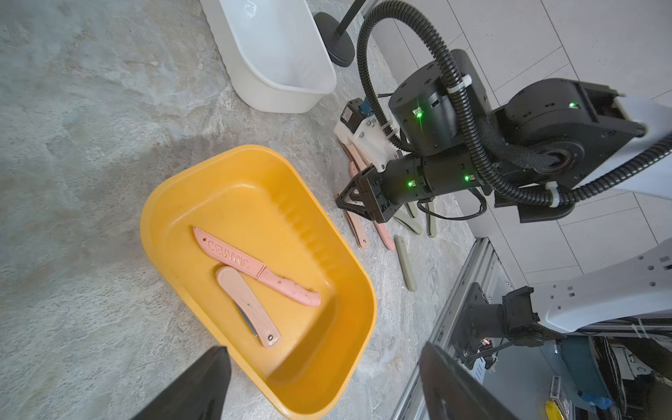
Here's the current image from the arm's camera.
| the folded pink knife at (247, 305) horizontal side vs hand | left |
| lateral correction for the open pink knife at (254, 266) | left |
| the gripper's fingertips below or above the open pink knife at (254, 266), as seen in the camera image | below |
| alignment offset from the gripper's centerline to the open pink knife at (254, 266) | 8.2 cm to the left, 7.8 cm down |
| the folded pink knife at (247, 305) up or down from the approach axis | down |
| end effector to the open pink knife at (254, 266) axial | 15.4 cm |
